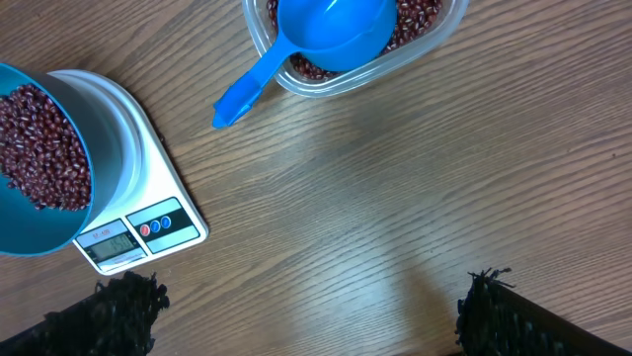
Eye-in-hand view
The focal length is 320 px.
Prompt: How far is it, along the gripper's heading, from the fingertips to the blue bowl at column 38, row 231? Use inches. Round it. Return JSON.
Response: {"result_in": 7}

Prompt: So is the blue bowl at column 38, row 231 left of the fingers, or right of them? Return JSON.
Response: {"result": "left"}

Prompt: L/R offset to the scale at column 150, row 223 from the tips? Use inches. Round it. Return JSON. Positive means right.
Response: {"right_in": -7}

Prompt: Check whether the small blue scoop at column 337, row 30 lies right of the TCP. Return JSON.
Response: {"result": true}

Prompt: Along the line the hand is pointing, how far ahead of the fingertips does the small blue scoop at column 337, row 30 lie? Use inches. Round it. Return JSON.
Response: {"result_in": 7}

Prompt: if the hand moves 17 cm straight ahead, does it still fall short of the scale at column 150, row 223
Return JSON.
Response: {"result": true}

